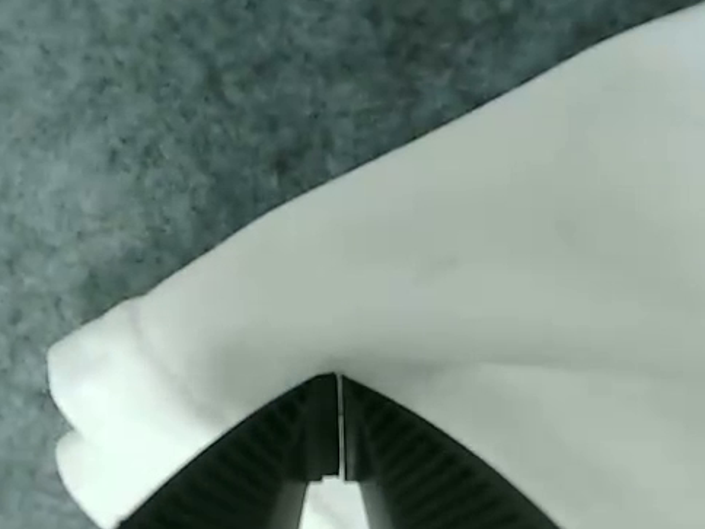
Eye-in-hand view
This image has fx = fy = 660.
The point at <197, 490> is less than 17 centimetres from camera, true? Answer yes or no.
Yes
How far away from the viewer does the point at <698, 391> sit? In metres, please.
0.125 metres
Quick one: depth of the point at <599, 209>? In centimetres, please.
11.8 centimetres
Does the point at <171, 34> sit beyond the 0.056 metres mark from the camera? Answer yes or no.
Yes
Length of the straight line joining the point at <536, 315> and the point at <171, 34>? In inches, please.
3.3 inches
